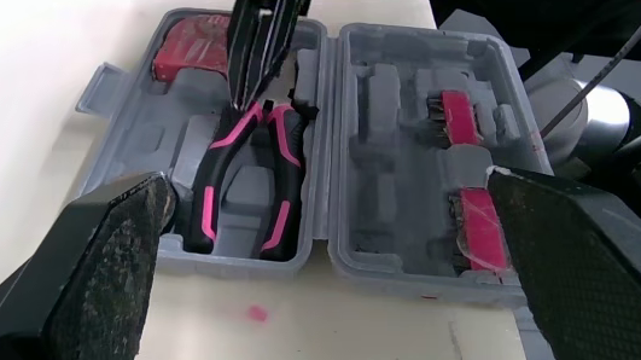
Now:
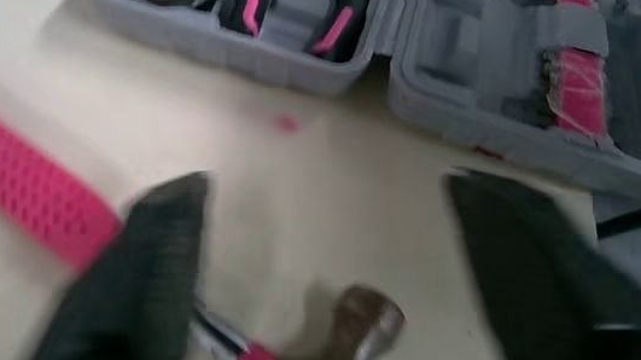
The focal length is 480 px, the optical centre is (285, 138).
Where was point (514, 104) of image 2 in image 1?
[436, 243]
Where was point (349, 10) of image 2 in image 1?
[287, 203]
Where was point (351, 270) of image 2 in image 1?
out of view
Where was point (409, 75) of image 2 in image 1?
[345, 257]
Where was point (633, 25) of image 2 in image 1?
[513, 147]
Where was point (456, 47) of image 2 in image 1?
[379, 208]
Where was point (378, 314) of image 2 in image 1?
out of view
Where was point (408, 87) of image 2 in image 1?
[347, 268]
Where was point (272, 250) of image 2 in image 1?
out of view
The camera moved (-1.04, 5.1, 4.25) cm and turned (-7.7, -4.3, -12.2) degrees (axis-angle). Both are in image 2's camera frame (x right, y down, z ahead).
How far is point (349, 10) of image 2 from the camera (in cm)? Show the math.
Same point in image 1: (287, 203)
Lens distortion: small
With the camera's turn undone = (287, 203) rotated by (7.7, 4.3, 12.2) degrees = (316, 141)
Parallax in y = 141 - 10 = 131 px
Pixels from centre = 141 - 138 = 3 px
Depth = (focal length × move down - pixels from centre × move ahead) / parallax = (480 × 5.1 - 3 × 4.25) / 131 = (2448 - 12.75) / 131 = 2435.25 / 131 = 18.6 cm
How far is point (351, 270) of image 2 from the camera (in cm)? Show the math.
Same point in image 1: out of view, so can't triangulate
Depth ≈ 14.3 cm
